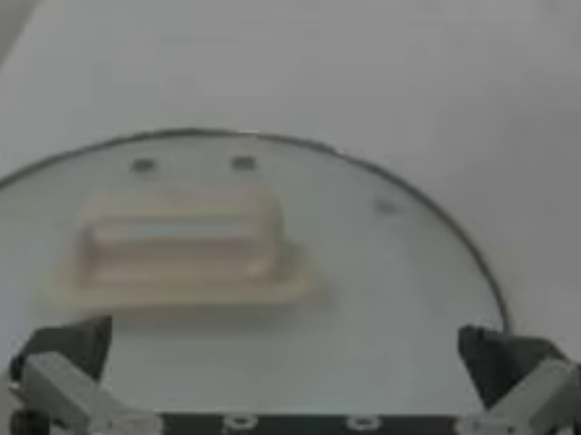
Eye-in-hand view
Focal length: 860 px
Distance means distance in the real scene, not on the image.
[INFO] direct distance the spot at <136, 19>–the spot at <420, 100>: 21.2 centimetres
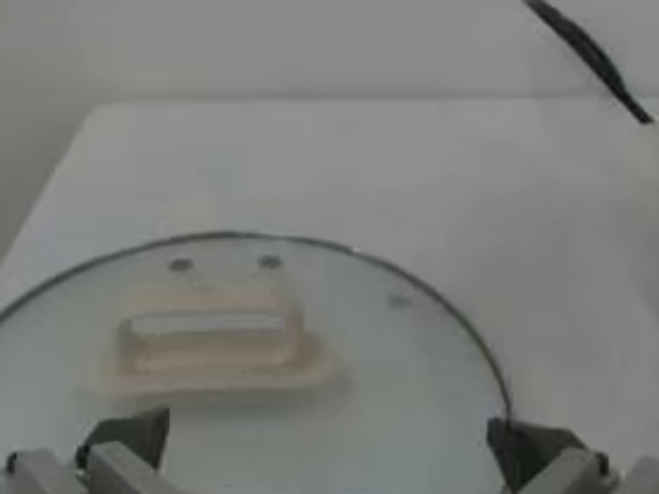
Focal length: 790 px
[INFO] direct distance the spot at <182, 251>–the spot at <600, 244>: 26.1 centimetres
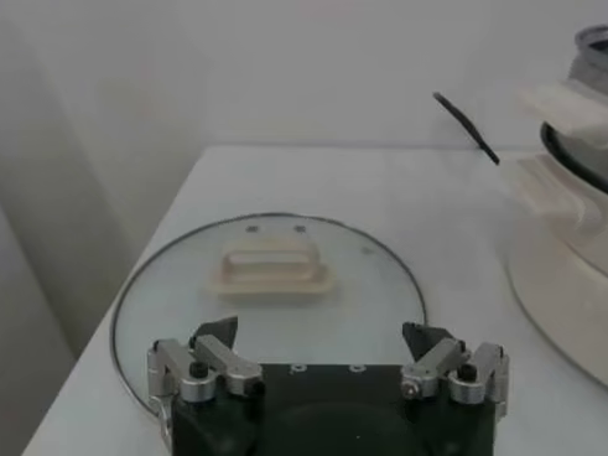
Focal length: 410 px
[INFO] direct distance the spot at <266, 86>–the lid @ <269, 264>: 35.1 centimetres
